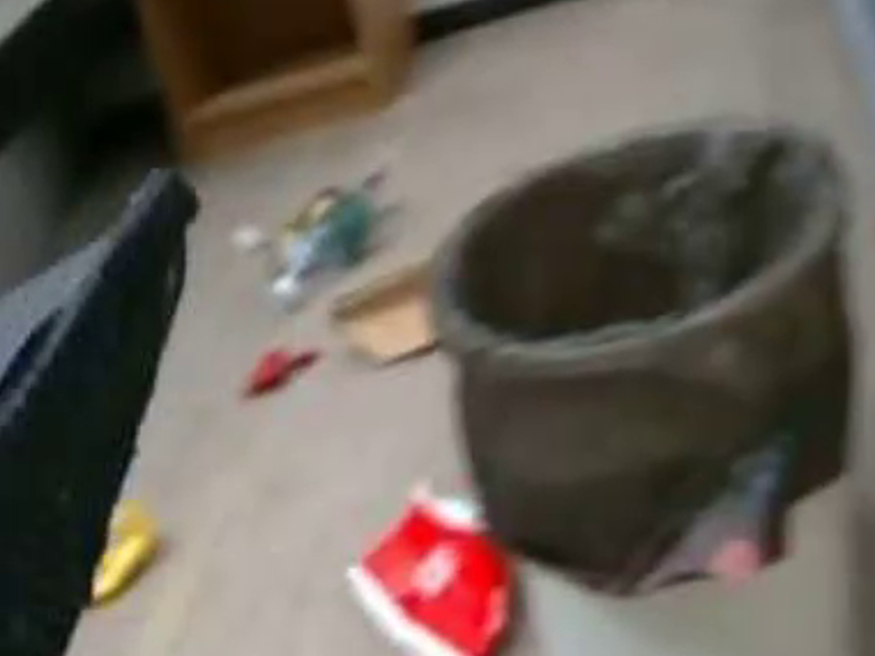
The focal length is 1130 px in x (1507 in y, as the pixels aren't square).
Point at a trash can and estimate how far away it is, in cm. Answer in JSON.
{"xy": [638, 279], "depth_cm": 78.4}
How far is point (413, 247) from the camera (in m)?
1.474
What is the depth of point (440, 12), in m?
2.231
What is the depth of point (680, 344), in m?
0.550
